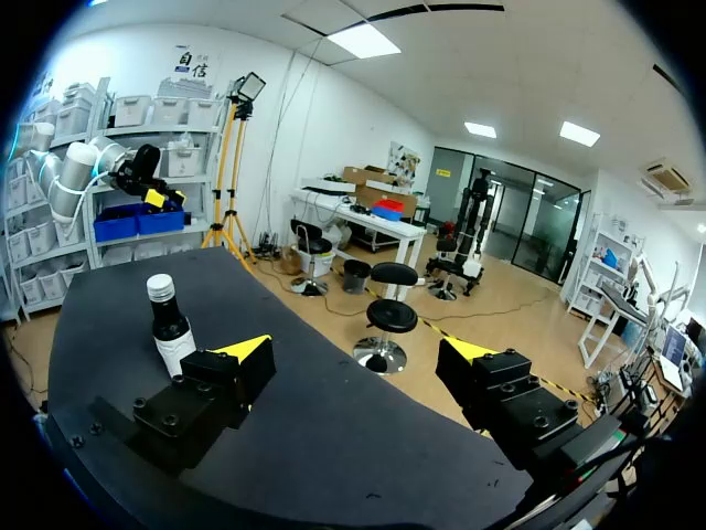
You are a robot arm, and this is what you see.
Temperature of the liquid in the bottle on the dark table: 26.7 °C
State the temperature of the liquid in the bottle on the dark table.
26.7 °C
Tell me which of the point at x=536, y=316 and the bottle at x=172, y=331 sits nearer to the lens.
the bottle at x=172, y=331
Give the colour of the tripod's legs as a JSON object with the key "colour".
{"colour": "orange"}
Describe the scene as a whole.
This is a bright indoor workshop or lab with white walls, a light wooden-looking floor and ceiling light panels. A dark table with a bottle on it fills the foreground, with black and yellow gripper jaws in front. Behind it are shelves of storage bins, a white robot arm, an orange tripod, stools, a cluttered white desk and glass doors.
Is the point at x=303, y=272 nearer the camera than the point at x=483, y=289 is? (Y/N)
Y
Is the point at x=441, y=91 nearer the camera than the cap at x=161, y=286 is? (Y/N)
N
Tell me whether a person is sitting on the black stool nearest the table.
No, nobody is sitting on that stool.
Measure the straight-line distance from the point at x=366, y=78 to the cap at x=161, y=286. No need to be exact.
3.5 m
